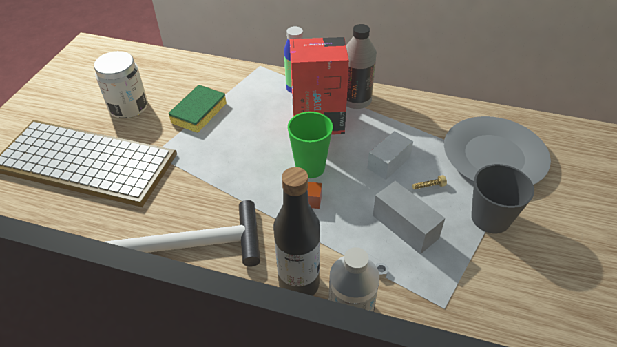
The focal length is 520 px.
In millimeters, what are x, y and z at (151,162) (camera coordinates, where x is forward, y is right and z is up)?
(916, -274, 20)

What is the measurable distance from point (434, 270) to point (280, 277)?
0.234 metres

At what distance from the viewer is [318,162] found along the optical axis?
34.55 inches

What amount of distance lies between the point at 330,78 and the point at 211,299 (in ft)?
1.836

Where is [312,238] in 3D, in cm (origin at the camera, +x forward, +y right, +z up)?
(65.3, 0.5, -8.1)

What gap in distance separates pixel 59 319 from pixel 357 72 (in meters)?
0.647

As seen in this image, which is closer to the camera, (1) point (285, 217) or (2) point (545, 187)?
(1) point (285, 217)

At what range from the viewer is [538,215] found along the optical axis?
2.796ft

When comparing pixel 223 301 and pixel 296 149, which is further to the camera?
pixel 296 149

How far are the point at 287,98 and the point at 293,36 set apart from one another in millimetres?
132

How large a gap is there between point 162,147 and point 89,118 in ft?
0.636

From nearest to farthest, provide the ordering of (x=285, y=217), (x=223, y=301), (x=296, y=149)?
(x=223, y=301) < (x=285, y=217) < (x=296, y=149)

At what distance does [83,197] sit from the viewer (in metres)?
0.887

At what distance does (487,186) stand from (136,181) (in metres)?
0.581

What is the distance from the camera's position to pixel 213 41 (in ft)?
5.127

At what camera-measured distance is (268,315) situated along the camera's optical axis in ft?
1.301

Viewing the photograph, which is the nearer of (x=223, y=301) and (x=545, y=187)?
(x=223, y=301)

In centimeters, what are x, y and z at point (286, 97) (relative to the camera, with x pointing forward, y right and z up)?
(106.1, -4.4, 15.4)

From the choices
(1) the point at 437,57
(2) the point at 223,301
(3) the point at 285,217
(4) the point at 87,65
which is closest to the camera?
(2) the point at 223,301

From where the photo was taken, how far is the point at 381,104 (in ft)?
3.427

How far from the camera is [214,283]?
405mm

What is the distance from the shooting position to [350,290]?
648mm

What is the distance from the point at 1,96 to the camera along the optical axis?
242.8cm
